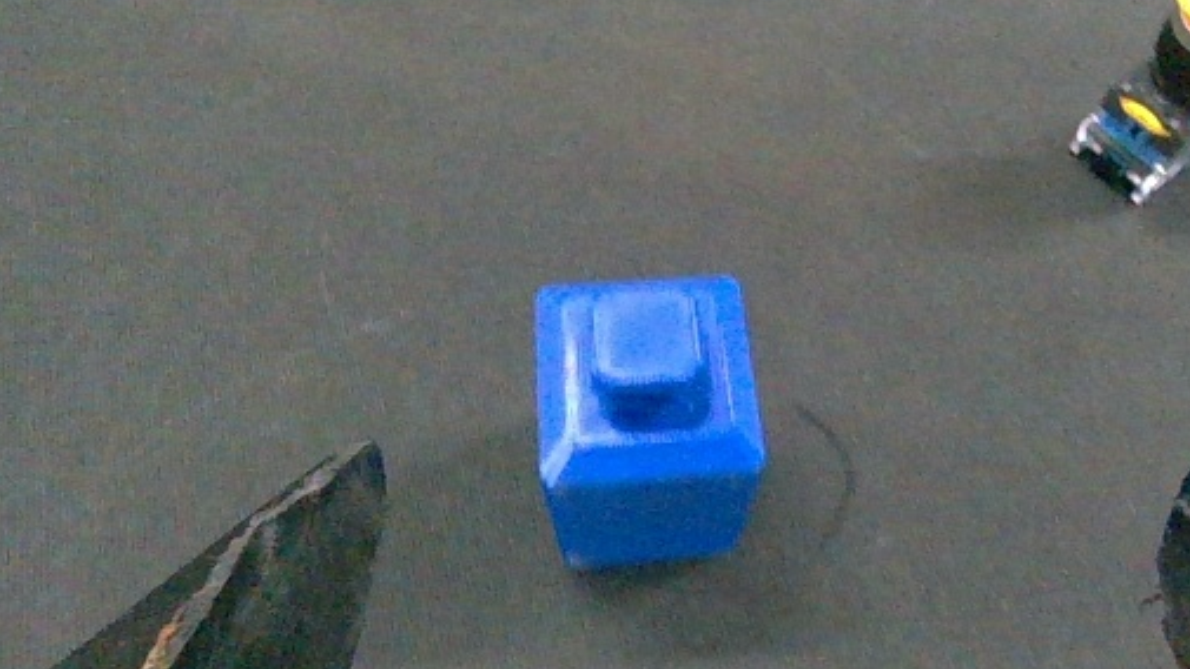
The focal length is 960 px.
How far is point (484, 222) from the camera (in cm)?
30.5
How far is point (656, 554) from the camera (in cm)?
24.3
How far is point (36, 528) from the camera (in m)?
0.246
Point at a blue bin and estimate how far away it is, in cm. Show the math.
Pixel: (651, 427)
Opposite edges: (540, 429), (758, 416)
Size in the image = sqrt((758 - 540)^2 + (429 - 416)^2) = 218 px
Physical size: about 4.5 cm
Distance = focal length * physical size / size in the image = 960 * 4.5 / 218 = 19.8 cm
